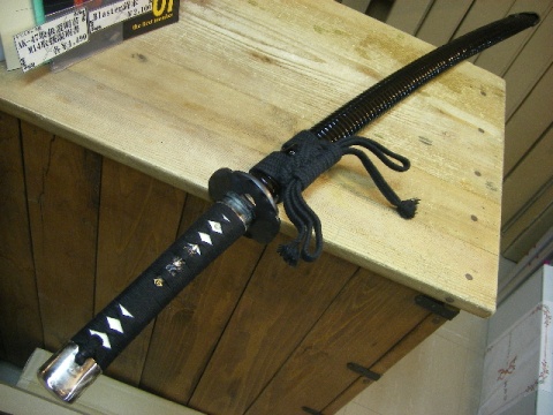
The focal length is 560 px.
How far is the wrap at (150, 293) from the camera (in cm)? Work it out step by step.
Opposite edges: (79, 363), (244, 201)
Real size ≈ 21.0 cm
Size in the image = √((244 − 79)² + (363 − 201)²) = 231 px
Distance = focal length × real size ÷ size in the image = 560 × 21.0 ÷ 231 = 50.9 cm
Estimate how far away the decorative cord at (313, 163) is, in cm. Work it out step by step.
Opposite edges: (285, 214), (409, 161)
Real size ≈ 15.4 cm
Size in the image = √((409 − 285)² + (214 − 161)²) = 135 px
Distance = focal length × real size ÷ size in the image = 560 × 15.4 ÷ 135 = 63.9 cm
